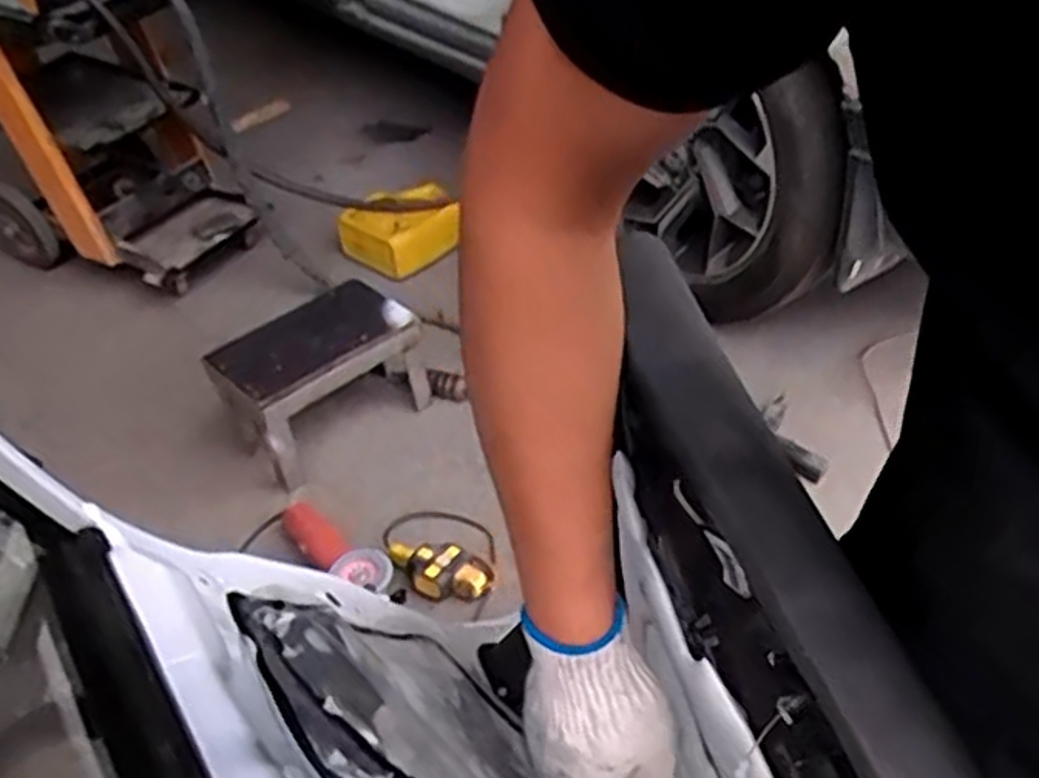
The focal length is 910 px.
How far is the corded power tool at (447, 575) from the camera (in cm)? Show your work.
Edges: (395, 566), (494, 568)
Physical span across the view: about 15.8 cm
Span in the image = sqrt((494 - 395)^2 + (568 - 566)^2) = 99 px
Depth = focal length * physical span / span in the image = 910 * 15.8 / 99 = 145.2 cm
